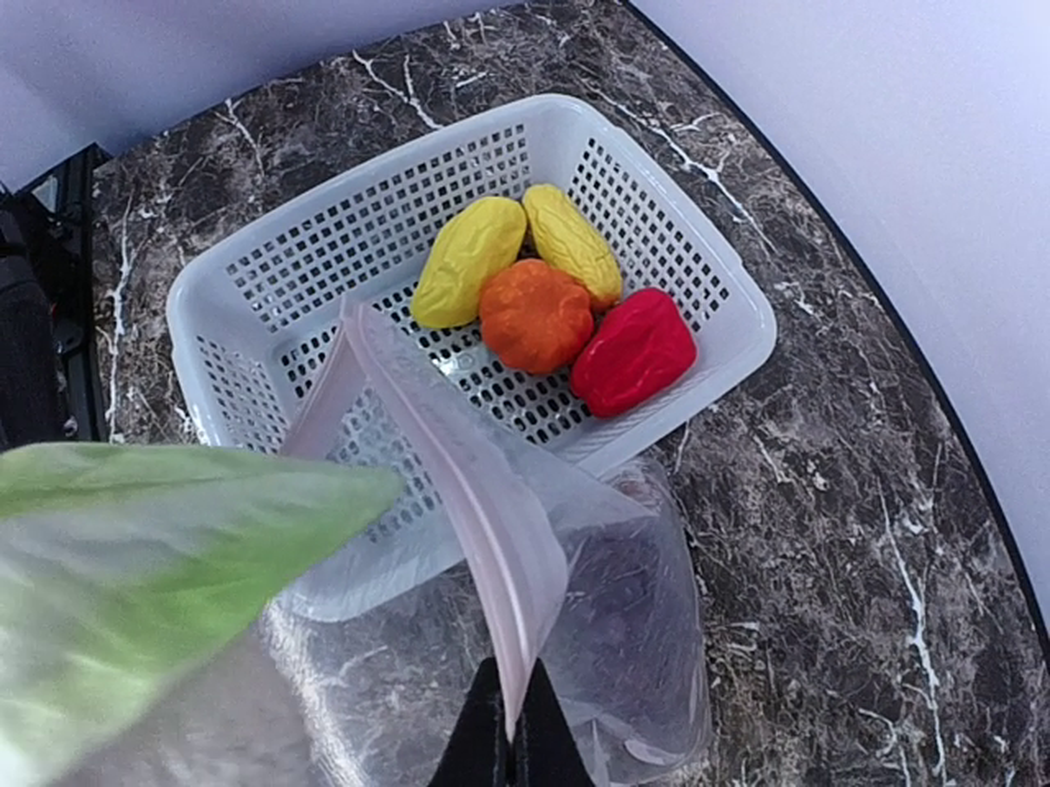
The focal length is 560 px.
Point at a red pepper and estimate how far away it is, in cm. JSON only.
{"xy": [643, 348], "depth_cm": 36.4}
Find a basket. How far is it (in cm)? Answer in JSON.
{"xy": [253, 307], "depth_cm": 39.0}
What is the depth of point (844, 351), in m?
0.439
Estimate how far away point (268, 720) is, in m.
0.331
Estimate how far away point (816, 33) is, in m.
0.407
